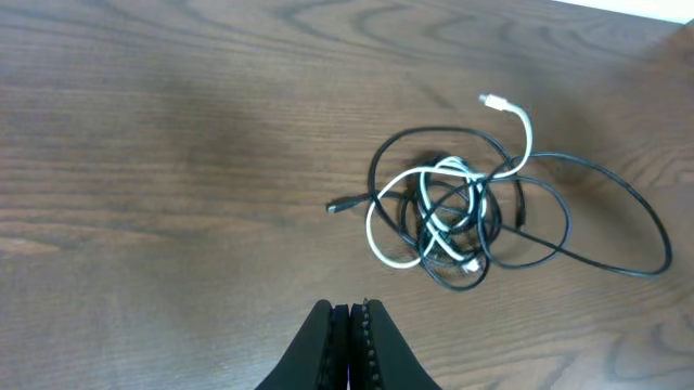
Pixel (540, 358) lies at roughly 37.6 cm from the camera.
Pixel (358, 194) lies at roughly 36.3 cm from the camera.
Pixel (402, 215) lies at roughly 37.2 cm from the camera.
